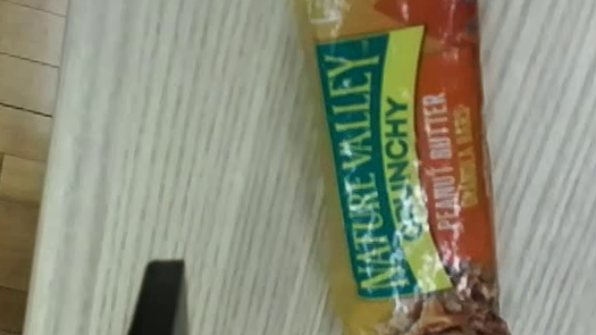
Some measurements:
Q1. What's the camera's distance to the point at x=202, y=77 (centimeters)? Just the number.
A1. 21.6

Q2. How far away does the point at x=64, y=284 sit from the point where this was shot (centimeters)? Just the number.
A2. 23.3

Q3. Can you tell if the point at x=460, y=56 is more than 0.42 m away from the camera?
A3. no

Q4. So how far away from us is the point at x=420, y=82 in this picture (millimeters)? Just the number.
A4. 192

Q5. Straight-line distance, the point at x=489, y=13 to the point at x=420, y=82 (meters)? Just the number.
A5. 0.036

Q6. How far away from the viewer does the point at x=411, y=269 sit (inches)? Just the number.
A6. 8.1

